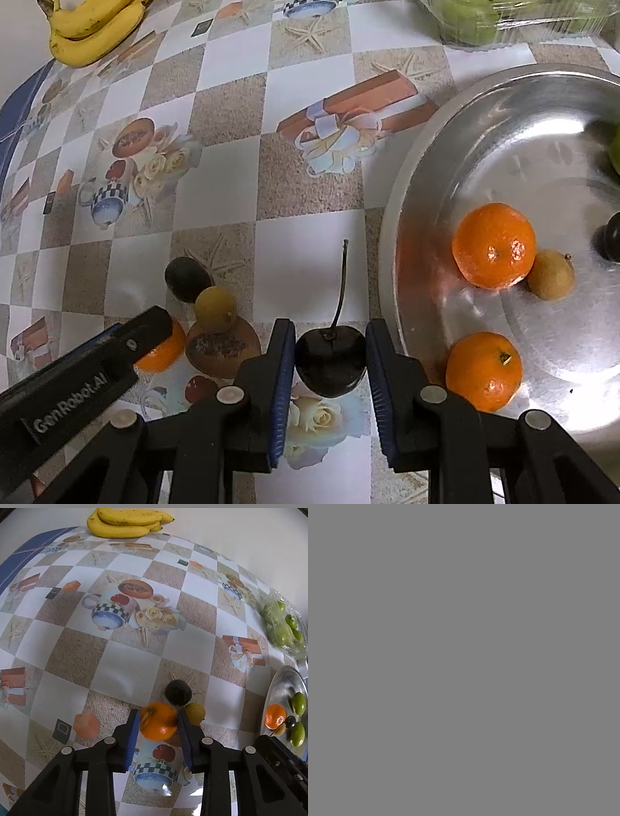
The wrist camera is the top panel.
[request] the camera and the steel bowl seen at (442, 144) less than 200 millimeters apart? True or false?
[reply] True.
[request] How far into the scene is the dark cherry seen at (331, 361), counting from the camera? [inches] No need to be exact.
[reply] The depth is 5 inches.
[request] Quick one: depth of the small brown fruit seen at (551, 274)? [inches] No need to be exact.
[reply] 5 inches from the camera.
